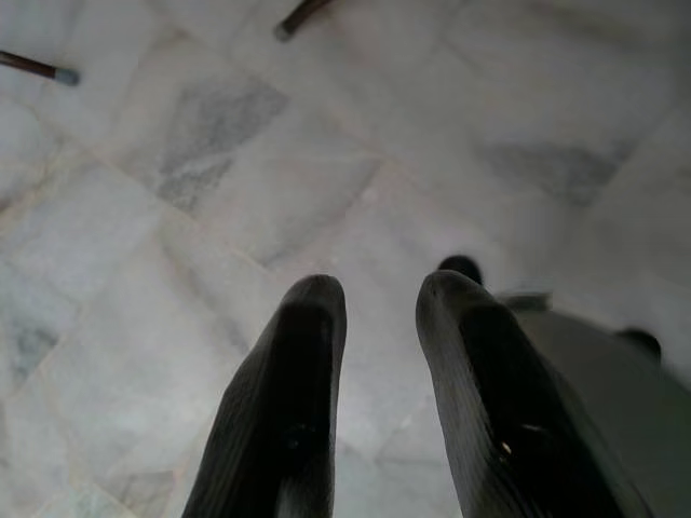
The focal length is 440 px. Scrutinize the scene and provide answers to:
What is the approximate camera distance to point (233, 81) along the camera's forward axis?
705mm

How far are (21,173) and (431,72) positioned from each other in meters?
0.734

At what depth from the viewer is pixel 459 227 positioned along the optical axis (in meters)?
0.642

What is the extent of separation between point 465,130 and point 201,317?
50.5cm

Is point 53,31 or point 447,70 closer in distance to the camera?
point 447,70

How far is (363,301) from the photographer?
662 mm

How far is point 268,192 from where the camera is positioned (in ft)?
2.265

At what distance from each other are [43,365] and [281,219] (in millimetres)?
491

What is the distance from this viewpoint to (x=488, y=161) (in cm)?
63.9

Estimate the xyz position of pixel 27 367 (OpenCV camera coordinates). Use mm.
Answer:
(-557, 187, 755)

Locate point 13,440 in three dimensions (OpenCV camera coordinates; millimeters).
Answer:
(-581, 314, 757)

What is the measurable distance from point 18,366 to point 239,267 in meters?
0.440

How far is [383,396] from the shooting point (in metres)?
0.652

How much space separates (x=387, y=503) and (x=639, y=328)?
1.446 feet

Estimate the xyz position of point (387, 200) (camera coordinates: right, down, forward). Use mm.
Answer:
(58, -90, 660)

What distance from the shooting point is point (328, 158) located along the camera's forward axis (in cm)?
67.5

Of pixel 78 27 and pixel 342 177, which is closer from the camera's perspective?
pixel 342 177

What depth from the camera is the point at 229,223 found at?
70.0cm

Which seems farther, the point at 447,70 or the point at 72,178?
the point at 72,178

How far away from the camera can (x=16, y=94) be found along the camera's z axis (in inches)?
31.79

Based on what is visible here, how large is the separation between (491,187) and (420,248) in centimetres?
13.7
